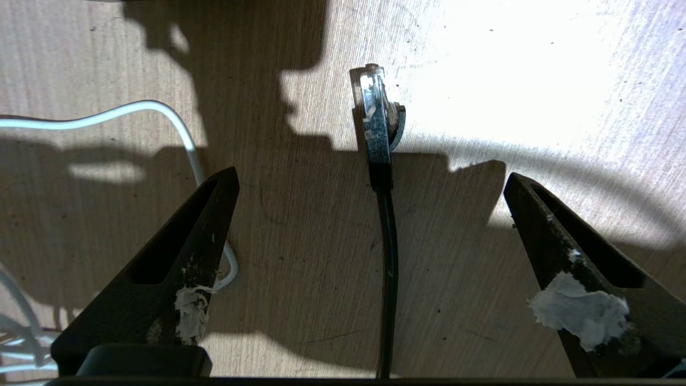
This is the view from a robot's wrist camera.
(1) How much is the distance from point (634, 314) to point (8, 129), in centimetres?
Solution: 22.1 centimetres
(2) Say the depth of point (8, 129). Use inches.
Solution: 5.7 inches
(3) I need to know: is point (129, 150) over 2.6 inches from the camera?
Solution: yep
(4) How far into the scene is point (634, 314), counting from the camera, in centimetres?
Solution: 7.2 centimetres
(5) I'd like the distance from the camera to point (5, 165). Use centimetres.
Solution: 15.1 centimetres
